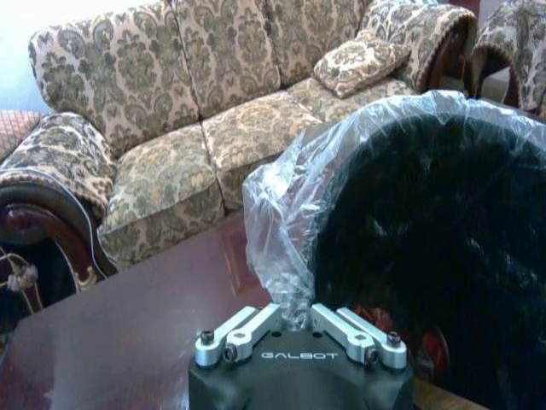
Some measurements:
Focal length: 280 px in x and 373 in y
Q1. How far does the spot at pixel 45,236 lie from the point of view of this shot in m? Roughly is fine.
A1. 1.1 m

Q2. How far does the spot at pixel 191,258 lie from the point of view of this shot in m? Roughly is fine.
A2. 0.8 m

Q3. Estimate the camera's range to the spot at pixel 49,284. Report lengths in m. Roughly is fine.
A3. 1.3 m

